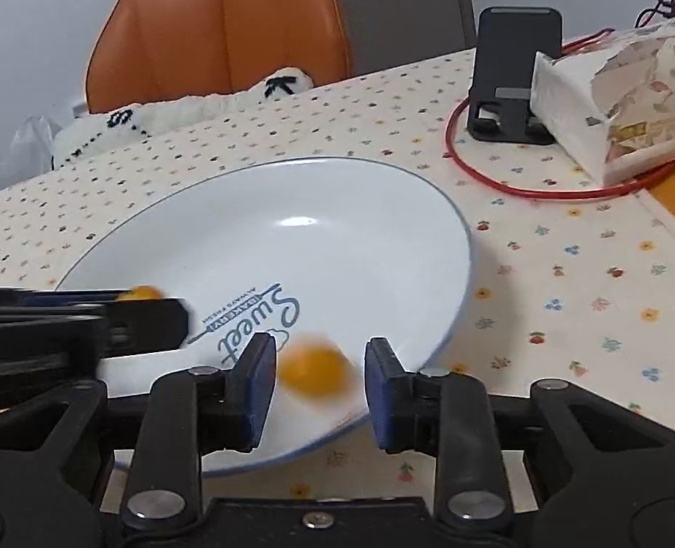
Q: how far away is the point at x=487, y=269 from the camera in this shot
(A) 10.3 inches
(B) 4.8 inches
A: (A) 10.3 inches
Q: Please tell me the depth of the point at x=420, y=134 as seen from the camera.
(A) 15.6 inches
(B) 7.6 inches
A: (A) 15.6 inches
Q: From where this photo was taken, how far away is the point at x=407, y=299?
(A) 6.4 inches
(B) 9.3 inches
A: (B) 9.3 inches
